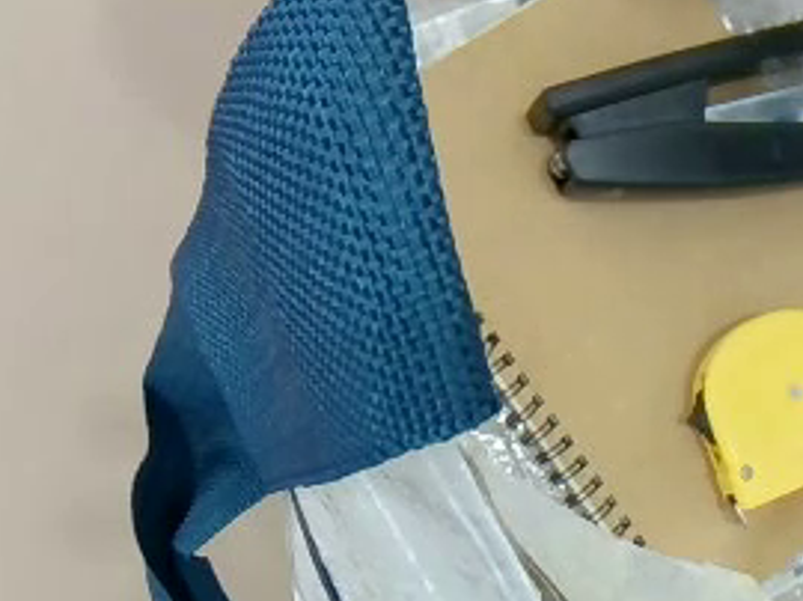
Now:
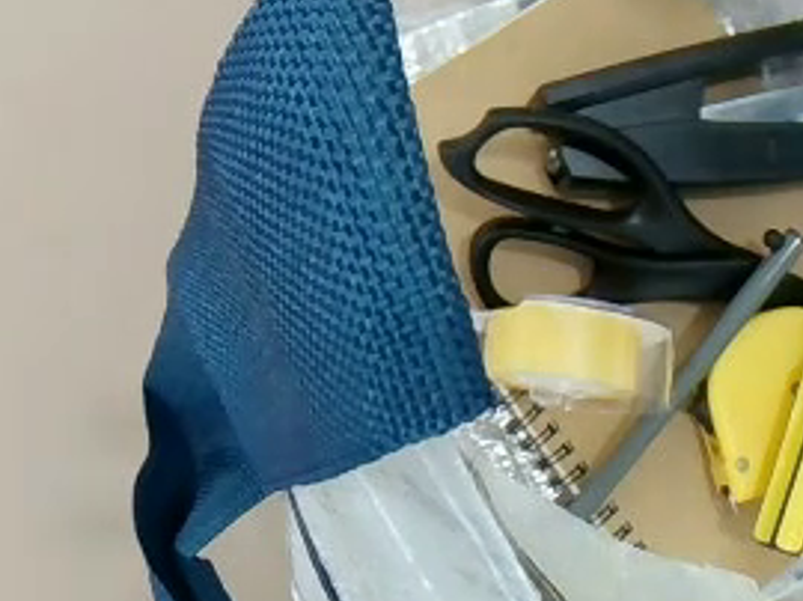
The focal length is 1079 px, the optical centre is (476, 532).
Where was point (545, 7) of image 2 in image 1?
[544, 3]
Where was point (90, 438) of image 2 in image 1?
[88, 438]
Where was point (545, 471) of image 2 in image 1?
[544, 466]
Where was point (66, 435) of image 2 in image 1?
[64, 435]
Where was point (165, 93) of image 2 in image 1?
[162, 93]
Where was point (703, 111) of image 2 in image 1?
[707, 112]
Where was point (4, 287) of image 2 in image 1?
[2, 286]
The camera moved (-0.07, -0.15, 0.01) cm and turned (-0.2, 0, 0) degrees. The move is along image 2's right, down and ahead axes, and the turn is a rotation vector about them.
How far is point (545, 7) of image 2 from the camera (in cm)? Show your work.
Same point in image 1: (544, 3)
Lens distortion: too large to triangulate
Depth by eye ≈ 34.0 cm
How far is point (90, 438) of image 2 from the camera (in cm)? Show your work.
Same point in image 1: (88, 438)
Lens distortion: too large to triangulate
Depth by eye ≈ 36.2 cm
